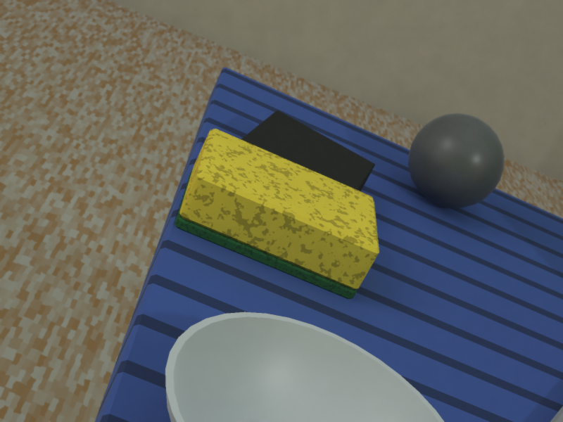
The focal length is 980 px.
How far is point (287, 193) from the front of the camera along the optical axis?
52.1 cm

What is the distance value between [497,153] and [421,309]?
0.546 feet

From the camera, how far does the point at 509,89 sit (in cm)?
317.7

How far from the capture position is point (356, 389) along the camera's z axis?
411mm

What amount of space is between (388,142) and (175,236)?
1.013 ft

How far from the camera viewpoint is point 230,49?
3020 mm

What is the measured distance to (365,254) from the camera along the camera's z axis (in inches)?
20.09

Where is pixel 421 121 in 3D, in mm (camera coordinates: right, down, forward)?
(459, -294, 3206)

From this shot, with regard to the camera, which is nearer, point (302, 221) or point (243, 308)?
point (243, 308)

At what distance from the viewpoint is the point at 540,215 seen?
2.548 ft

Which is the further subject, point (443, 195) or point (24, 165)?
point (24, 165)

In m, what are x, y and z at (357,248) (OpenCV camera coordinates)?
(0.040, 0.020, 0.509)

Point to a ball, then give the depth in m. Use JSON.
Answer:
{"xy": [456, 160], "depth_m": 0.658}

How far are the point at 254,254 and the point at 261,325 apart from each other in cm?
11.4

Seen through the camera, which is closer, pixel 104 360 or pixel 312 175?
pixel 312 175

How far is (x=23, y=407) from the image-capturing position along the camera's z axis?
1.335m

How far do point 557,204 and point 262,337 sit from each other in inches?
112.53

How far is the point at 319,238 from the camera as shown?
0.507 meters
